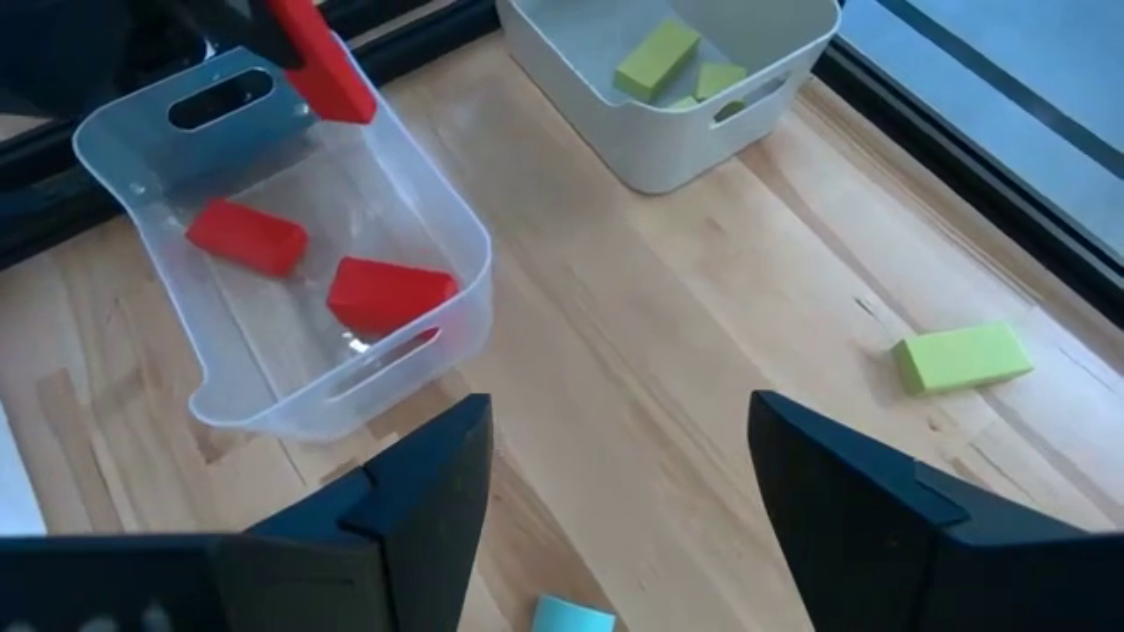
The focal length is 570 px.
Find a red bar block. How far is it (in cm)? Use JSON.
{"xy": [243, 236], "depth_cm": 32.7}
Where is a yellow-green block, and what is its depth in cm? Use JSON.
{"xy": [961, 359], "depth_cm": 29.9}
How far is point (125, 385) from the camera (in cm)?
30.7
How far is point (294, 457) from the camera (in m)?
0.292
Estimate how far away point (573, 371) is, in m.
0.313
